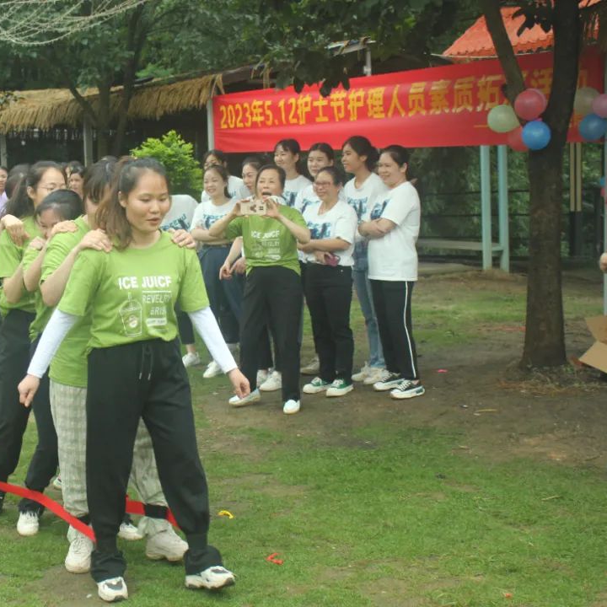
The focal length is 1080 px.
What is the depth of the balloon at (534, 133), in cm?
784.0
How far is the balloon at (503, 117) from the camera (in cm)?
828.9
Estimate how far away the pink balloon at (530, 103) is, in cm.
788.7
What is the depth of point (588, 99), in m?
8.539
